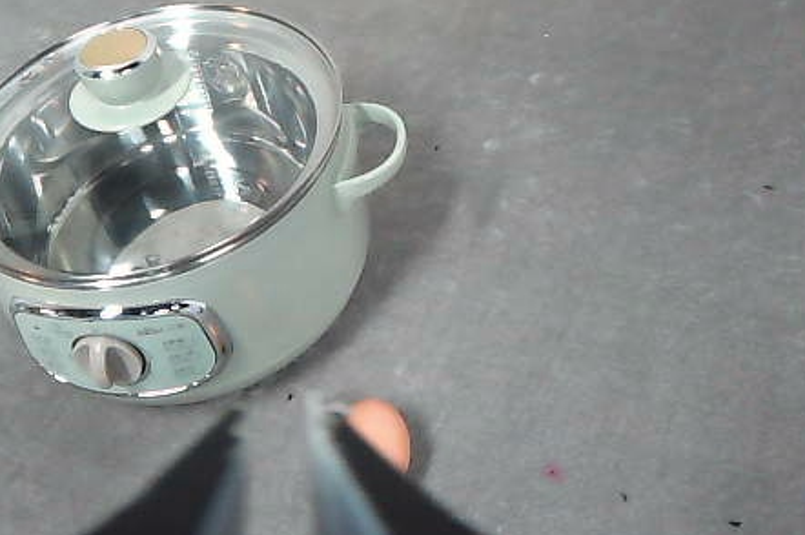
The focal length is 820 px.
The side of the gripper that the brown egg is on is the right.
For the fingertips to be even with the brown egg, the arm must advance 27.2 centimeters.
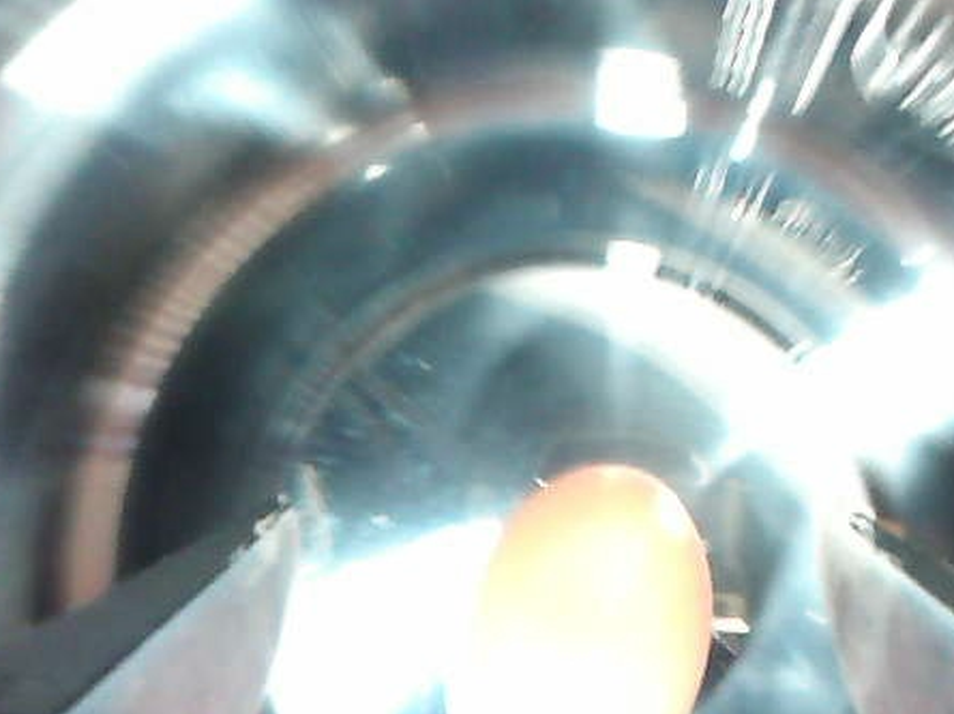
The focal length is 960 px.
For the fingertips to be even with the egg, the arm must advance 4.0 centimeters.
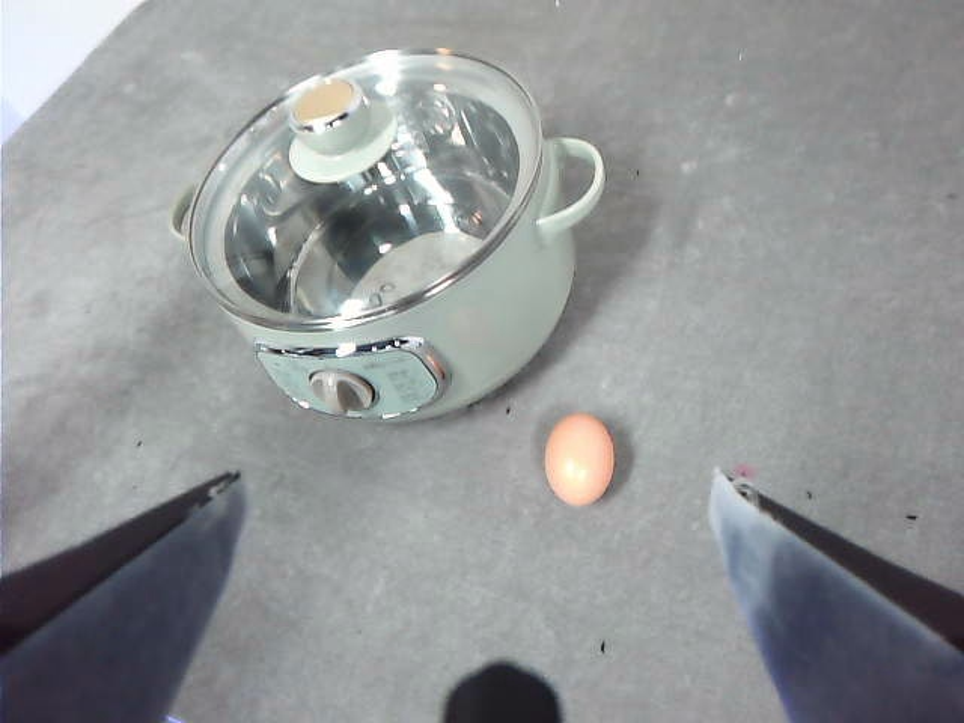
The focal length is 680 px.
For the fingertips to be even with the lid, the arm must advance 41.8 centimeters.
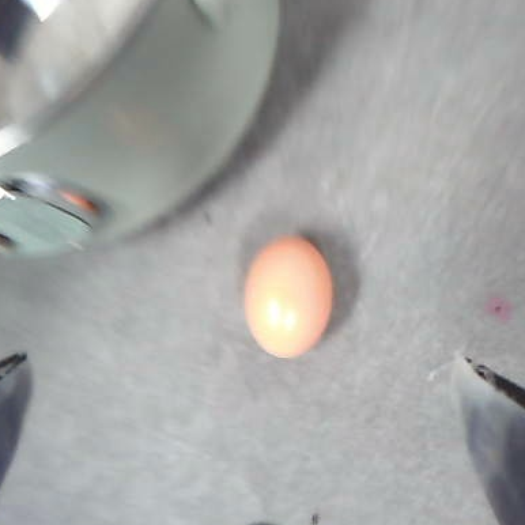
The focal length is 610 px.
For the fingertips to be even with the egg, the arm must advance 14.7 centimeters.
